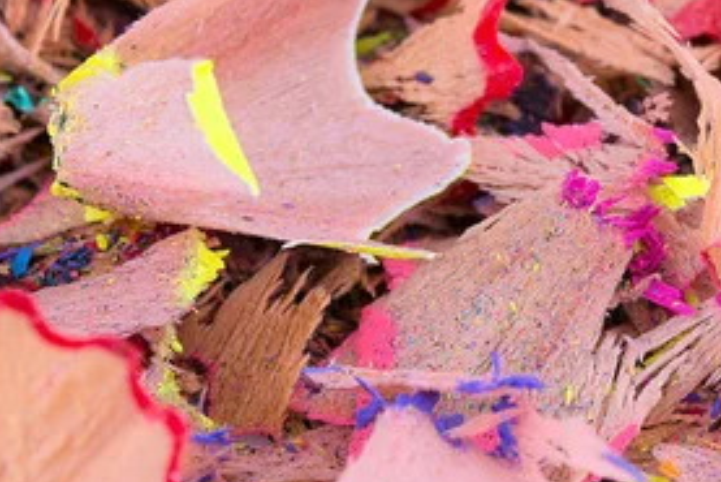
I want to know how far the broken shaving fragment at (248, 108) is from the camera.
1: 70 millimetres
2: 139 millimetres
1: 70 millimetres
